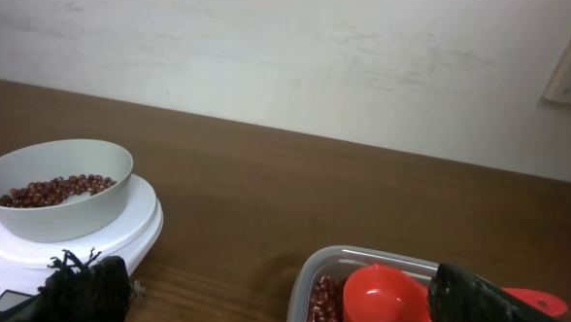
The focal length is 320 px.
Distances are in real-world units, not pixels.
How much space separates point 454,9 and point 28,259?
62.9 centimetres

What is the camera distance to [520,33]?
499 millimetres

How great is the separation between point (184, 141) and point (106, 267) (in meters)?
0.48

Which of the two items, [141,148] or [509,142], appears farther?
[509,142]

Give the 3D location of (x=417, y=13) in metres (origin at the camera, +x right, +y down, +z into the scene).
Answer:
(0.214, -0.241, 0.511)

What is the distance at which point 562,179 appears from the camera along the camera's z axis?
59.0 centimetres

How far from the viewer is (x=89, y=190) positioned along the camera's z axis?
326 millimetres

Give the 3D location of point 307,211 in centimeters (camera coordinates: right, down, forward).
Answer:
(2.9, 6.6, 41.5)

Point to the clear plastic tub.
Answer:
(300, 299)

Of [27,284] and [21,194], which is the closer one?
[27,284]

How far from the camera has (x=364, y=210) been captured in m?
0.43

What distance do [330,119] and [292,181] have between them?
194 millimetres

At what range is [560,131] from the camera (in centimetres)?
55.3

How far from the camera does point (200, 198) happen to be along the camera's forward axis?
1.345 feet

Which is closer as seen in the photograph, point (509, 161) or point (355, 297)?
point (355, 297)

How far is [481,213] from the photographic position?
46.2 cm

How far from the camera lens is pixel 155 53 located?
0.61m

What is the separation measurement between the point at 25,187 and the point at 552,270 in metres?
0.58
